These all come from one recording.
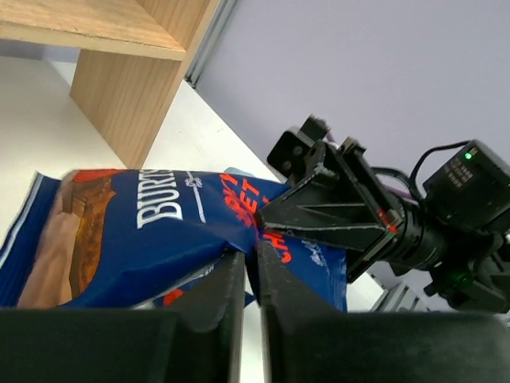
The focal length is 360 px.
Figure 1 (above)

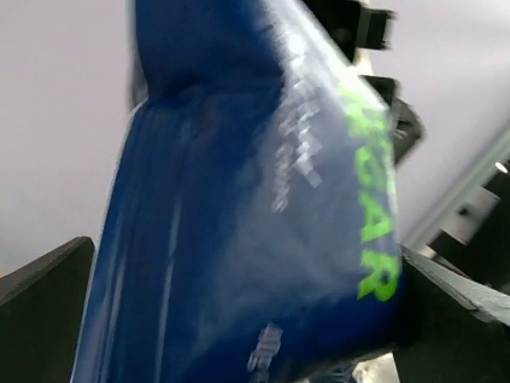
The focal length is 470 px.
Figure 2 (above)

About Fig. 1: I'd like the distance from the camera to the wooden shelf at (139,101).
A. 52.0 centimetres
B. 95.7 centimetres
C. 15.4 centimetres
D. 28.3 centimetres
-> A
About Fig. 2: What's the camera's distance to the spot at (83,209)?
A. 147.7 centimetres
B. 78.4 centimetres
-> B
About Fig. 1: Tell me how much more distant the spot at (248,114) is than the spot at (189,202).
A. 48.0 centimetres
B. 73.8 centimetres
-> B
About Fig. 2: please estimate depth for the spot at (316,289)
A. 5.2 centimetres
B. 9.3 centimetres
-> B
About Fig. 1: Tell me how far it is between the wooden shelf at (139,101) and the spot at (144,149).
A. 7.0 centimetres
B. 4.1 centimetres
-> A
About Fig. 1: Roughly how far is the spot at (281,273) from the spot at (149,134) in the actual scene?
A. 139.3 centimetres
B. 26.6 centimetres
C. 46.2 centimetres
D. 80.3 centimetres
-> C
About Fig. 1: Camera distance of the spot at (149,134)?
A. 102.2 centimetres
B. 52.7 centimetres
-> B
